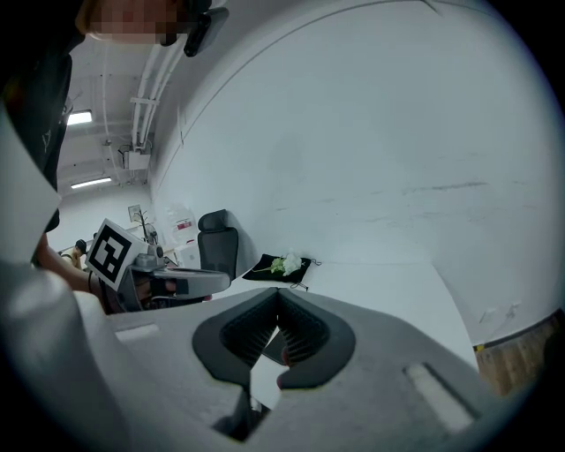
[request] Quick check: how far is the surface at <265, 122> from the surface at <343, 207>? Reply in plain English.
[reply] Close to 24.8in.
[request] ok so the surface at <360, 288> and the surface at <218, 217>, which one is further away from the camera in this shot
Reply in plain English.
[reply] It's the surface at <218, 217>.
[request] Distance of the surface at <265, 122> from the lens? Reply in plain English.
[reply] Estimated at 25.7in.
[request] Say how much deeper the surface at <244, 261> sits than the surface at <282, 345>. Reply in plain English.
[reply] Something like 31.2in.
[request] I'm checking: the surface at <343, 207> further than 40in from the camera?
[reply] no
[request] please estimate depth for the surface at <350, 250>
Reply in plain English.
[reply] Estimated at 22.6in.
